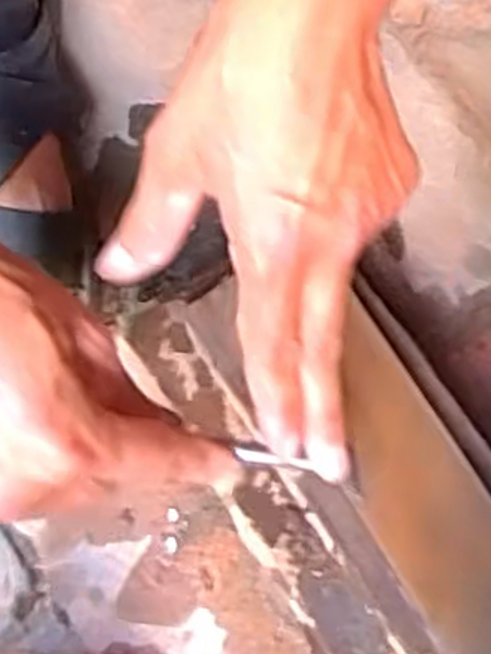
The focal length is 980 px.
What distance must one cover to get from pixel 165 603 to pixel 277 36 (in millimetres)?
315

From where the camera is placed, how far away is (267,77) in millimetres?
334

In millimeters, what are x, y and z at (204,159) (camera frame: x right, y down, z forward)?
(-15, -60, 348)

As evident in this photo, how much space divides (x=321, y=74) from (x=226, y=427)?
212 mm

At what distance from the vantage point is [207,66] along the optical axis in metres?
0.340

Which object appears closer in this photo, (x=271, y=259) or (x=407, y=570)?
(x=271, y=259)

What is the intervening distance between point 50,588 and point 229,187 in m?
0.278

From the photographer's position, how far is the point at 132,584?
527 millimetres

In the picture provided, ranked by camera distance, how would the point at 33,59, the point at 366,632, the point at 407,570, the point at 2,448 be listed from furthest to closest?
the point at 33,59, the point at 366,632, the point at 407,570, the point at 2,448

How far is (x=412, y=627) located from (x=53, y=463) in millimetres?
180

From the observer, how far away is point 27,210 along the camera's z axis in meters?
0.520

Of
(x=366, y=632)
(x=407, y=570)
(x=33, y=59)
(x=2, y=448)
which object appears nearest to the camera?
(x=2, y=448)

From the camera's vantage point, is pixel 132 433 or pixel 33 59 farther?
pixel 33 59

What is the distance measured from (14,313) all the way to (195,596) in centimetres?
25.0

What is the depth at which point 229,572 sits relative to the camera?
528 millimetres

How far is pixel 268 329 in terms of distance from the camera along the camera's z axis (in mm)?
372

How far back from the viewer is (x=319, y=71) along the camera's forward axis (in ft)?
1.097

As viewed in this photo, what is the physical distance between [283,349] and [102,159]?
0.252 metres

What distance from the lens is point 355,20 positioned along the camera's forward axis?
33.4 centimetres

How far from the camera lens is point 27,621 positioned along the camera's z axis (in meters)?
0.529

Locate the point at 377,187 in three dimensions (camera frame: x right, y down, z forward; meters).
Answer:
(0.049, -0.051, 0.357)

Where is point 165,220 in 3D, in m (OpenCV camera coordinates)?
(-0.031, -0.041, 0.381)

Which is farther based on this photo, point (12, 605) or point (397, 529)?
point (12, 605)
